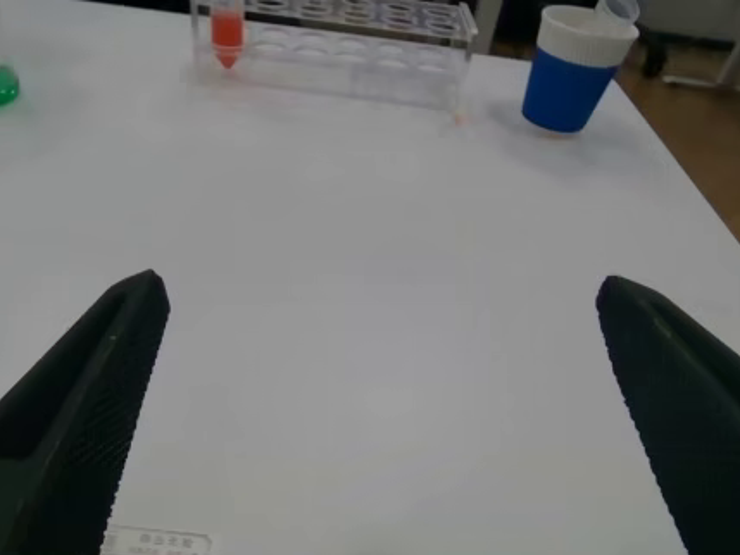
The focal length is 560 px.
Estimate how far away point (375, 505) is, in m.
0.237
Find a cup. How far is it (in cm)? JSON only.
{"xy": [580, 49], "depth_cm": 44.1}
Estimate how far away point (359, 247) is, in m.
0.359
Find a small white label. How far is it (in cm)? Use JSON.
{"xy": [175, 548], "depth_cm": 21.5}
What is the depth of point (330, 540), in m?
0.224
